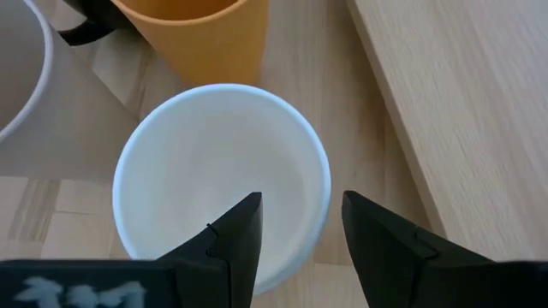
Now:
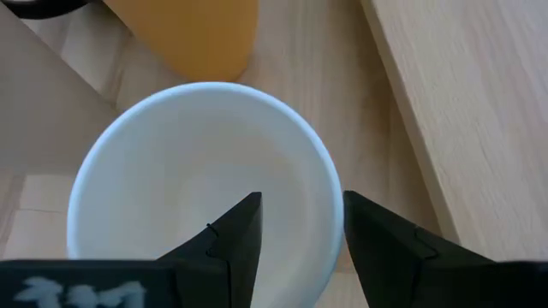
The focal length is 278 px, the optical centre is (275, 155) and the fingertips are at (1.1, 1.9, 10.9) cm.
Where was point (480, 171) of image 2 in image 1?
[463, 173]
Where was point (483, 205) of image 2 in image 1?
[466, 203]
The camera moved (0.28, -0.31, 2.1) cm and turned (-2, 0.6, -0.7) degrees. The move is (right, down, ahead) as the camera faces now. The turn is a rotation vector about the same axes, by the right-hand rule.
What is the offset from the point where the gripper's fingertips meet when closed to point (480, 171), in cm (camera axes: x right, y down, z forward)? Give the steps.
In image 1: (463, 173)
Lens distortion: small
Corrected for the turn = (463, 173) rotated by (2, -0.6, 0.7) degrees = (458, 165)
Parallax in x = 458 - 480 = -22 px
Pixels from centre = 458 - 275 = 183 px
Depth = (focal length * move right - pixels from centre * move ahead) / parallax = (278 * 0.28 - 183 * 2.1) / (-22) = (77.84 - 384.3) / (-22) = -306.46 / (-22) = 13.9 cm
Right of the camera ~ 10.4 cm
Down from the camera ~ 0.8 cm
Offset = (right, down, depth) - fingertips = (10.4, 0.8, 13.9) - (1.1, 1.9, 10.9) = (9.3, -1.1, 3.0) cm
Between the fingers? no
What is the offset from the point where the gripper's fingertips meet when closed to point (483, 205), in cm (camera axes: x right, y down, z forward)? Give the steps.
In image 1: (466, 203)
Lens distortion: small
Corrected for the turn = (466, 203) rotated by (2, -0.6, 0.7) degrees = (460, 195)
Parallax in x = 460 - 483 = -23 px
Pixels from centre = 460 - 275 = 185 px
Depth = (focal length * move right - pixels from centre * move ahead) / parallax = (278 * 0.28 - 185 * 2.1) / (-23) = (77.84 - 388.5) / (-23) = -310.66 / (-23) = 13.5 cm
Right of the camera = (x - centre x) * depth / focal length = (483 - 275) * 13.5 / 278 = 10.1 cm
Down from the camera = (y - centre y) * depth / focal length = (205 - 155) * 13.5 / 278 = 2.4 cm
Offset = (right, down, depth) - fingertips = (10.1, 2.4, 13.5) - (1.1, 1.9, 10.9) = (9.0, 0.5, 2.6) cm
Between the fingers? no
